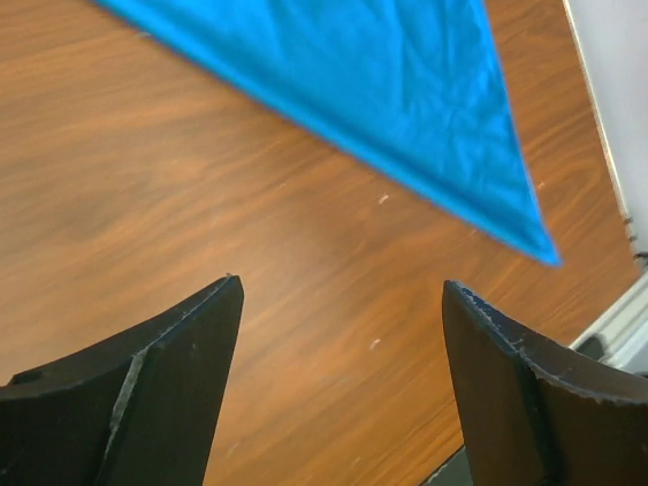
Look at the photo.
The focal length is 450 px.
State the distance between the gripper fingertips and the blue napkin seen at (359, 33).

0.344 m.

